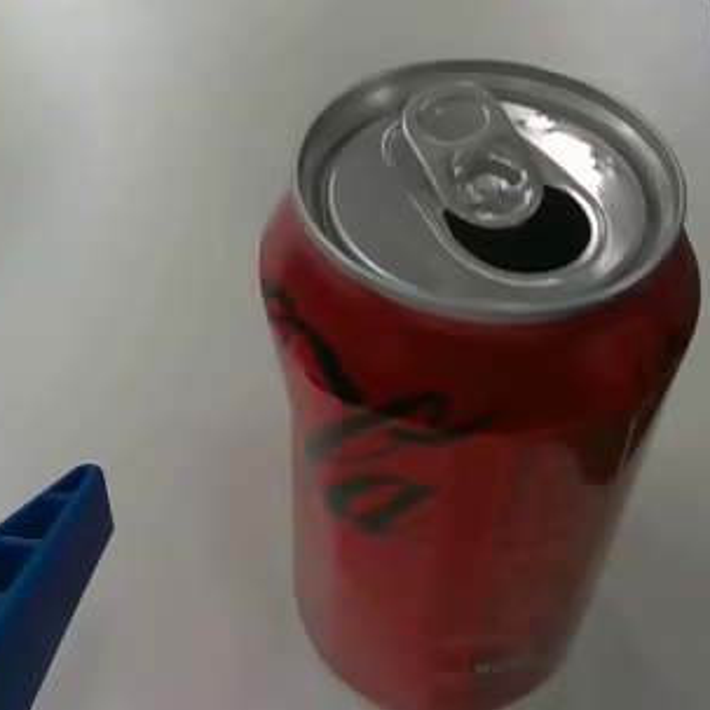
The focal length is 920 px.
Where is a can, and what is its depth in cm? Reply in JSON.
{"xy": [476, 329], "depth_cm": 11.4}
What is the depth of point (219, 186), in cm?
31.3
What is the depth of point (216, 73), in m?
0.36
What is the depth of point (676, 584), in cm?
21.8
